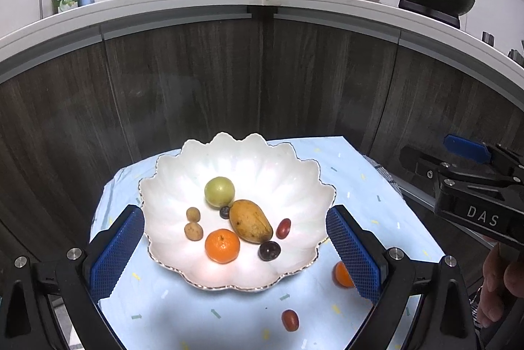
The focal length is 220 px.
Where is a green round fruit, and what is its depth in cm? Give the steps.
Position in the image: (220, 190)
Endpoints: (205, 196), (234, 187)
Size in the image = √((234 − 205)² + (196 − 187)²) = 30 px
True size ≈ 4.6 cm
Distance from the camera = focal length × true size / size in the image = 220 × 4.6 / 30 = 33.7 cm
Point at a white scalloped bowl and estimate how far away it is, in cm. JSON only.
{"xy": [269, 175], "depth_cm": 39.5}
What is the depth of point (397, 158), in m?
0.439
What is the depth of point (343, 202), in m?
0.355
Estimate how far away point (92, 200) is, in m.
0.446
